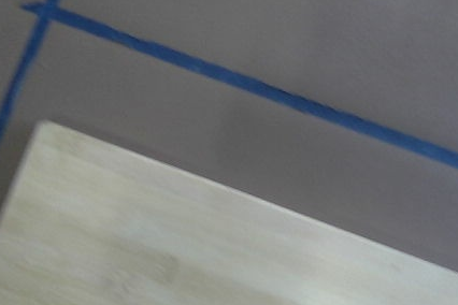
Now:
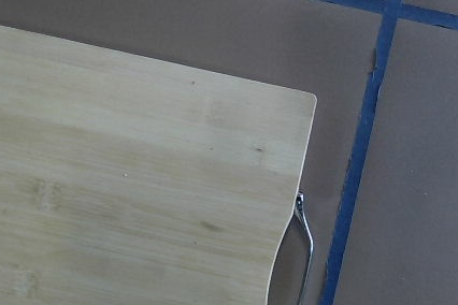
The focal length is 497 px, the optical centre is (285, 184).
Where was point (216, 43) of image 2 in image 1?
[417, 223]
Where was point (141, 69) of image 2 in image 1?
[343, 244]
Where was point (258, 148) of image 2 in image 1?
out of view
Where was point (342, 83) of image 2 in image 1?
out of view
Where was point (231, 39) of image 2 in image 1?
[433, 221]
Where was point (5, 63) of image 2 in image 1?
[208, 218]
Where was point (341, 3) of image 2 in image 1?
out of view
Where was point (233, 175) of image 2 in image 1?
out of view
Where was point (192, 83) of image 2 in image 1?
[393, 266]
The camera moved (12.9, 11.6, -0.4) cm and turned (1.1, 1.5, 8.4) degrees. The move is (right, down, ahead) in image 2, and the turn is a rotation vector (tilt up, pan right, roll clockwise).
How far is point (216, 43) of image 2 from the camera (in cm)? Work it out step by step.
Same point in image 1: (417, 223)
Lens distortion: small
Without the rotation = (417, 223) rotated by (-1.1, -1.5, -8.4) degrees = (408, 214)
Parallax in x = 408 − 216 = 192 px
Pixels from centre = 408 − 285 = 123 px
Depth = (focal length × move right − pixels from centre × move ahead) ÷ parallax = (497 × 12.9 − 123 × (-0.4)) ÷ 192 = (6411.3 − (-49.2)) ÷ 192 = 6460.5 ÷ 192 = 33.6 cm
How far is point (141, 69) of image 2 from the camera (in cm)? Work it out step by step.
Same point in image 1: (343, 244)
Lens distortion: small
Without the rotation = (343, 244) rotated by (-1.1, -1.5, -8.4) degrees = (339, 245)
Parallax in x = 339 − 141 = 198 px
Pixels from centre = 339 − 285 = 54 px
Depth = (focal length × move right − pixels from centre × move ahead) ÷ parallax = (497 × 12.9 − 54 × (-0.4)) ÷ 198 = (6411.3 − (-21.6)) ÷ 198 = 6432.9 ÷ 198 = 32.5 cm
